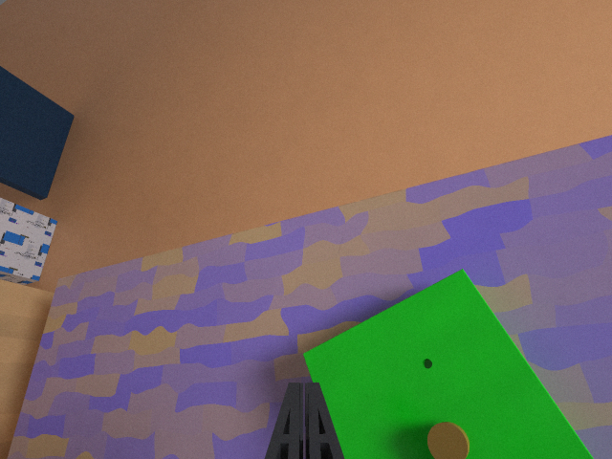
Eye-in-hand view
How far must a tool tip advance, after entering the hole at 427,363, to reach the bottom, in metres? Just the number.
0.004

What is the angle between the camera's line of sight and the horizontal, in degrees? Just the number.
54

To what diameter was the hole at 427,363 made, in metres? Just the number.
0.005

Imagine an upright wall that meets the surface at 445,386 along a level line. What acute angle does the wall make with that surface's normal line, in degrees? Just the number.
0

